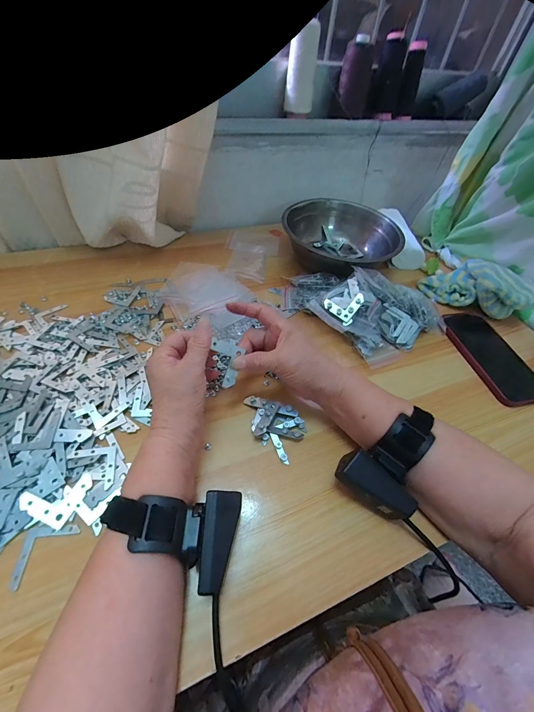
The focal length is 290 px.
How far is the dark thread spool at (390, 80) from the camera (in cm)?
54.5
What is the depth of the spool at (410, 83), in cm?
56.4
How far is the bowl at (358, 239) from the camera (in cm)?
54.9
